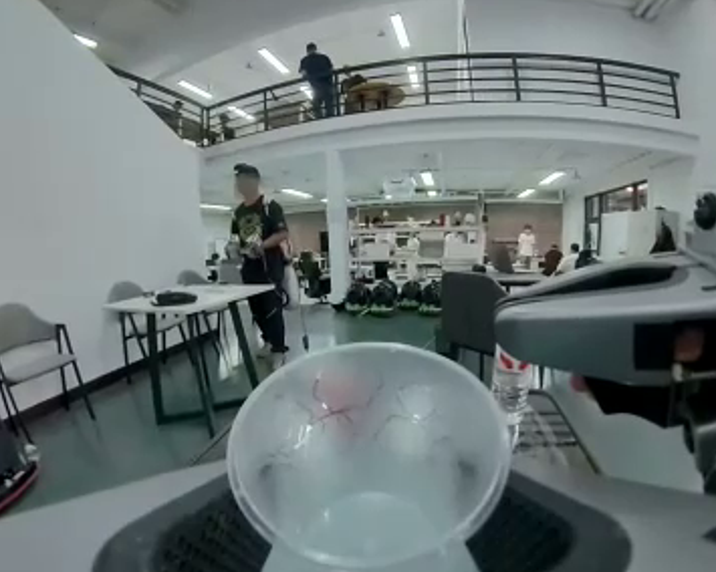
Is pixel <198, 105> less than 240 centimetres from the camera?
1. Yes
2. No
2
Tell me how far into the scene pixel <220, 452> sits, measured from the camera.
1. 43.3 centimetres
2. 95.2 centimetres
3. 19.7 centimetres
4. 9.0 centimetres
1
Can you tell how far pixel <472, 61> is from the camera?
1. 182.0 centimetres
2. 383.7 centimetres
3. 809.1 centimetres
2
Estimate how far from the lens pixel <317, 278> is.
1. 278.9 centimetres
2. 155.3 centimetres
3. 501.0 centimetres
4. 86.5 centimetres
3
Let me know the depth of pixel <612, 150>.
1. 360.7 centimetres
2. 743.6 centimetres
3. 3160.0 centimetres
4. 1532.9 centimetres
1
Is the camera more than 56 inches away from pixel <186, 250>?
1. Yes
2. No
1
